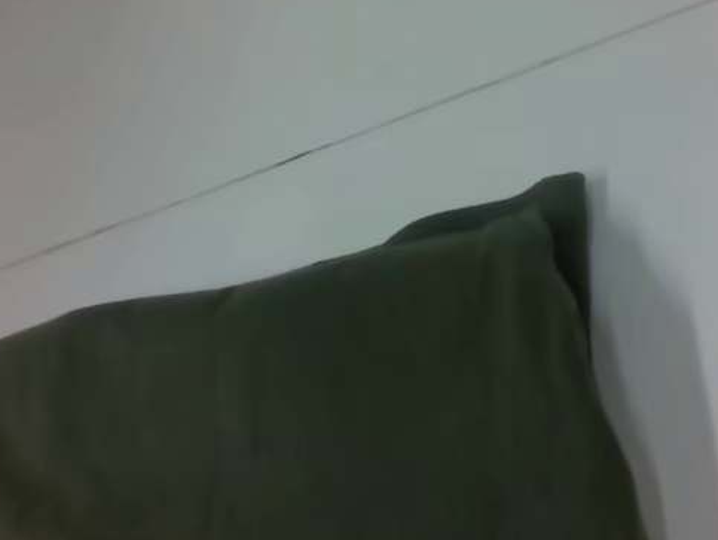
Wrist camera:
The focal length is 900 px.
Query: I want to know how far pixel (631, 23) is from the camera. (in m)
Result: 0.328 meters
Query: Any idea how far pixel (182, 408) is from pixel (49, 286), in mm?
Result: 137 millimeters
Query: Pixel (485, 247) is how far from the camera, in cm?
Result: 29.2 centimeters
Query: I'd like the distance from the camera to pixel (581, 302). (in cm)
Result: 26.2 centimeters
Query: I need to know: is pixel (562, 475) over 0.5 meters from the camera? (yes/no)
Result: no
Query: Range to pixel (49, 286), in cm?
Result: 42.9 centimeters
